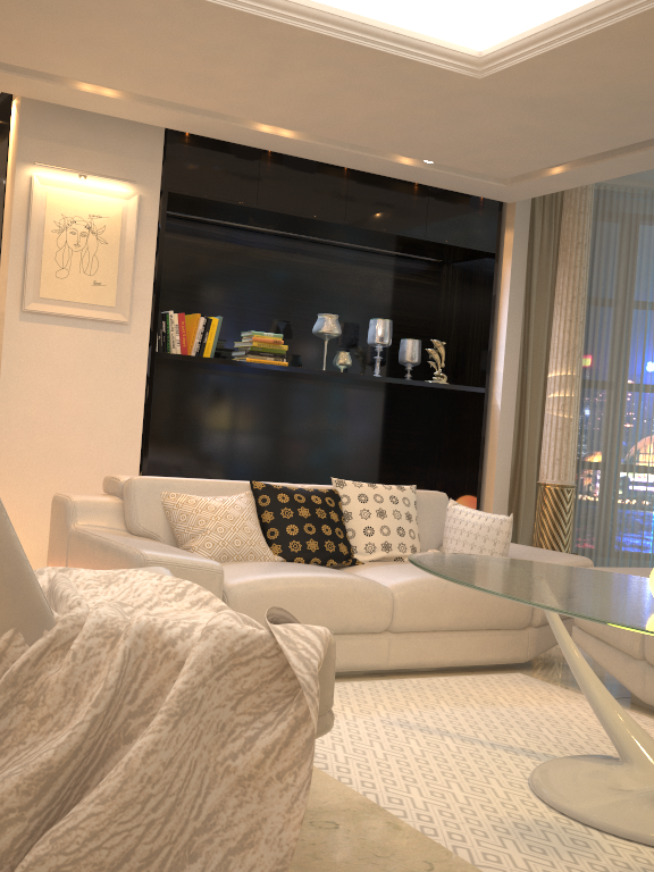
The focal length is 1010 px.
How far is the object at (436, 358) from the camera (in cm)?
675.9
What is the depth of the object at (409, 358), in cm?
696.2
